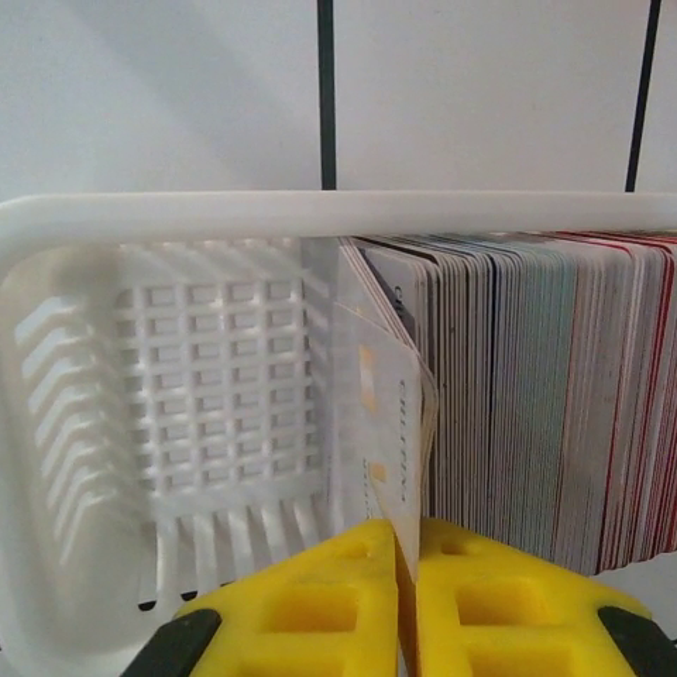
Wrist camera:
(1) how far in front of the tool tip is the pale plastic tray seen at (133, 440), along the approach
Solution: about 1.9 inches
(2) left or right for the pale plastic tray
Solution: left
